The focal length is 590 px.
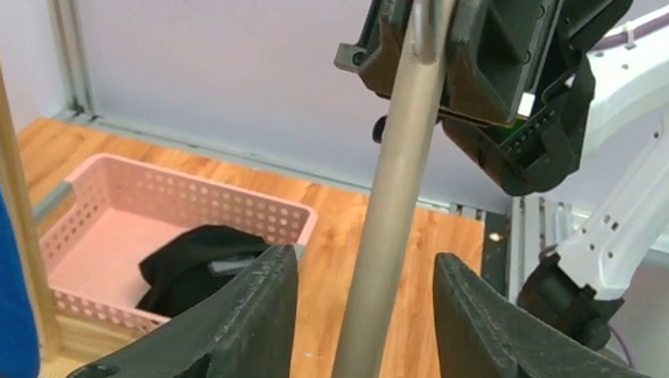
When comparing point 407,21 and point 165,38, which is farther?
point 165,38

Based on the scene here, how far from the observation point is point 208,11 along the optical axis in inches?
33.90

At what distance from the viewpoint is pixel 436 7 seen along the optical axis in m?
0.140

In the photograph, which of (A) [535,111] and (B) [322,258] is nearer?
(A) [535,111]

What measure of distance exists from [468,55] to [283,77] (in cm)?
76.2

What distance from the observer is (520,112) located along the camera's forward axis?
21.7 cm

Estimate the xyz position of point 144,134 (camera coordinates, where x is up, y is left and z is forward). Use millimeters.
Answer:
(90, 311, 979)

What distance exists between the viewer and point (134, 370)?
7.3 centimetres

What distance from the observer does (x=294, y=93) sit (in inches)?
35.62

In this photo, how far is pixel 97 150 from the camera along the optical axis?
0.883 meters

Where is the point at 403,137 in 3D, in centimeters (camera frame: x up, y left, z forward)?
(1.2, -1.7, 14.0)

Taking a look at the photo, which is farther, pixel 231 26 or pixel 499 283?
pixel 231 26

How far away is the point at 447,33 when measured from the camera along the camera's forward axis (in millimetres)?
146

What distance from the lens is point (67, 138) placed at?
90.0cm

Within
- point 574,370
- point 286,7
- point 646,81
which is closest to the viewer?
point 574,370

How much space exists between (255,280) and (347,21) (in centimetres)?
74.2

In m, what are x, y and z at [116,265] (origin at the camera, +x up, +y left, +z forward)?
(-0.091, 0.258, 0.712)

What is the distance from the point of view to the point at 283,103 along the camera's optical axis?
0.919 meters

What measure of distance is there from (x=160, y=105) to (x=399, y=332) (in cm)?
56.4

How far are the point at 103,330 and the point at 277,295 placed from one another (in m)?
0.525

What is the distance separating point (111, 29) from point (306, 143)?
0.348 m

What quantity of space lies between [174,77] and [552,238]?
2.057ft

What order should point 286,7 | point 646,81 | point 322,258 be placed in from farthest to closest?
point 286,7 → point 322,258 → point 646,81
